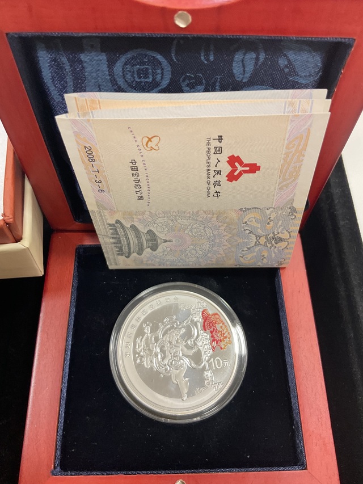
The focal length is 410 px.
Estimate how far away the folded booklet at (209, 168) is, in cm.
12.7
